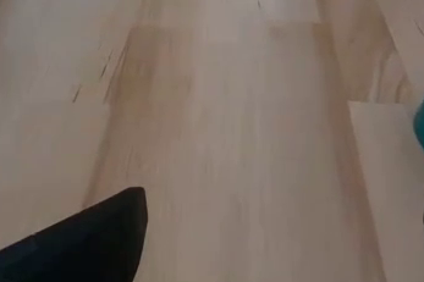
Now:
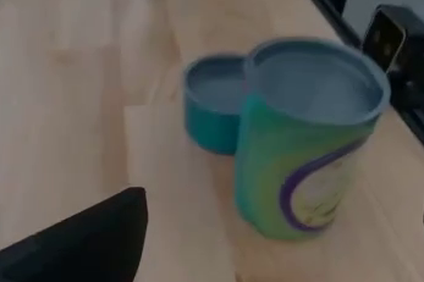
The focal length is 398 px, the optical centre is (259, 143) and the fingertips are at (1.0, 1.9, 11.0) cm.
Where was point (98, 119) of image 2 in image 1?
[322, 112]
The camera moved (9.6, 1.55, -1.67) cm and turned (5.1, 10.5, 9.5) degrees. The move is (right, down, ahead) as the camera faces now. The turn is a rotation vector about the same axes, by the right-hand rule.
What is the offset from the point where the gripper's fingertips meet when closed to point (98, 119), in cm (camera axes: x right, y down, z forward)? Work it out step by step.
Match in image 1: (322, 112)
Lens distortion: small
Corrected for the turn = (322, 112) rotated by (-5.1, -10.5, -9.5) degrees = (246, 144)
Parallax in x = 246 − 98 = 148 px
Pixels from centre = 246 − 259 = -13 px
Depth = (focal length × move right − pixels from centre × move ahead) ÷ parallax = (398 × 9.6 − (-13) × (-1.67)) ÷ 148 = (3820.8 − 21.71) ÷ 148 = 3799.09 ÷ 148 = 25.7 cm
Right of the camera = (x − centre x) × depth ÷ focal length = (98 − 259) × 25.7 ÷ 398 = -10.4 cm
Down from the camera = (y − centre y) × depth ÷ focal length = (119 − 143) × 25.7 ÷ 398 = -1.5 cm
From the fingertips = (right, down, depth) − fingertips = (-10.4, -1.5, 25.7) − (1.0, 1.9, 11.0) = (-11.4, -3.4, 14.7) cm
Between the fingers? no
